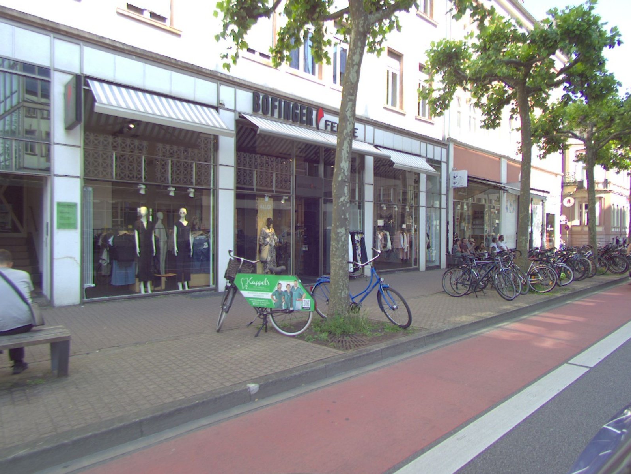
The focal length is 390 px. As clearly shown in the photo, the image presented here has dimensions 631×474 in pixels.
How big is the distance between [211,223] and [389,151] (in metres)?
7.23

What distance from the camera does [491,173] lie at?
20.6 meters

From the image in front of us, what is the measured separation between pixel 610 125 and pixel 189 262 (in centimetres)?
1860

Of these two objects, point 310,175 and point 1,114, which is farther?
point 310,175

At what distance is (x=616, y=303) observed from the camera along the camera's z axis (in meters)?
9.16

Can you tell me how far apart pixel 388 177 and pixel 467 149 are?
3.90m

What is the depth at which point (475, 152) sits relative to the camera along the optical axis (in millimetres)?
19453

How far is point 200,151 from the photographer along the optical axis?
1486 cm

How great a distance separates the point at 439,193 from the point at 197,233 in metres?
10.4

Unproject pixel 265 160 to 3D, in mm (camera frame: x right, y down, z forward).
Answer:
(-2205, -3239, 17188)

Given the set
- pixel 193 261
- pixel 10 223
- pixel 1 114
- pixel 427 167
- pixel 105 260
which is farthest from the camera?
pixel 427 167

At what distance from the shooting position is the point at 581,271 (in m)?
13.8

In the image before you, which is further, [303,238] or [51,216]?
[303,238]

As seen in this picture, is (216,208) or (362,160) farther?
(362,160)

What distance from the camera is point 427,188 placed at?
56.3 feet

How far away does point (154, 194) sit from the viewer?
18853 millimetres

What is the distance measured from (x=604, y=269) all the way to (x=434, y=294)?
10.1m

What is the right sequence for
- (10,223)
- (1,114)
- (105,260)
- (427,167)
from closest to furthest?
(1,114) < (105,260) < (10,223) < (427,167)

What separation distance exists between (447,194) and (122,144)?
1318 centimetres

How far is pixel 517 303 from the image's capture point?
842cm

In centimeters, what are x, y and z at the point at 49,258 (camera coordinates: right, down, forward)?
(-509, 40, 732)

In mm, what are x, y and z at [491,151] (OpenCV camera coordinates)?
(9081, -4243, 20578)

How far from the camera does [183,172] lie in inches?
780
